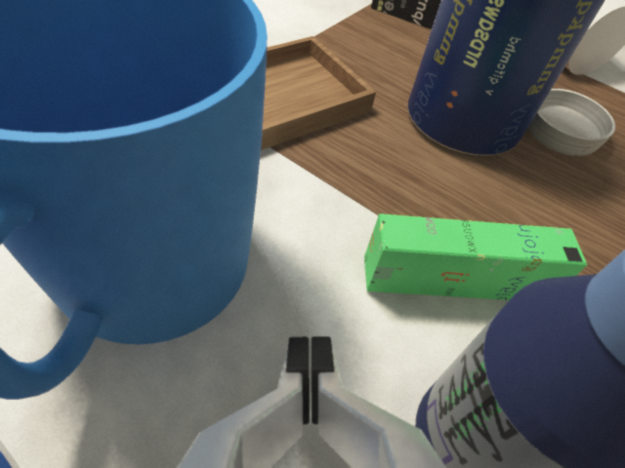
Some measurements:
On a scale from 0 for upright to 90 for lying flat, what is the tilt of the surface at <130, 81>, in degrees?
3 deg.
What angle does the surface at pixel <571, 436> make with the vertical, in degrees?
29 deg.
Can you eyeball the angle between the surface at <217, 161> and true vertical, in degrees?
1 deg.
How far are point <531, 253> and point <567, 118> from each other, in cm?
16.4 cm.
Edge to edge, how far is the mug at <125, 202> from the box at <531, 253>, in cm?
5.2 cm.
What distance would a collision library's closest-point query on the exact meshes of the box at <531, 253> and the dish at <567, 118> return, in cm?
10.0 cm.
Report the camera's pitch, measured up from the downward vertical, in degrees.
38 deg.
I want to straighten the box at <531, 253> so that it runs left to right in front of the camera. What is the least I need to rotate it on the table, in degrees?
0 deg.
